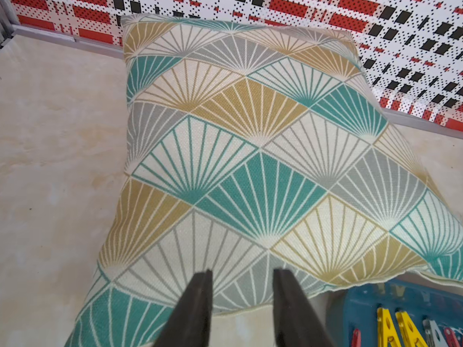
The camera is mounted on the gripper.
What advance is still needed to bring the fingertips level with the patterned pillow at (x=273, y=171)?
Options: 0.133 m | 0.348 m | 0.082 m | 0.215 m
0.133 m
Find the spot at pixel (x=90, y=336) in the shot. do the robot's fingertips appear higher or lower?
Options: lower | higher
higher
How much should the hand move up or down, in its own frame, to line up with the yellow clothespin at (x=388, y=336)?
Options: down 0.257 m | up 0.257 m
down 0.257 m
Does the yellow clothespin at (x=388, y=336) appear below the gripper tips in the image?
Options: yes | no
yes
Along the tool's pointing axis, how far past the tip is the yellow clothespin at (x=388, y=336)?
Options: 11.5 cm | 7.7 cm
11.5 cm
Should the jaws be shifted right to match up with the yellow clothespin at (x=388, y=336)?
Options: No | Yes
Yes
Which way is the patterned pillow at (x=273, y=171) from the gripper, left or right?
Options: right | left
right
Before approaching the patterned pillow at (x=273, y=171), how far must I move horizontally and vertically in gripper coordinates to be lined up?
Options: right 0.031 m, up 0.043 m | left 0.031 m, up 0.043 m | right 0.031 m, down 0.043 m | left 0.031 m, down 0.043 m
right 0.031 m, down 0.043 m
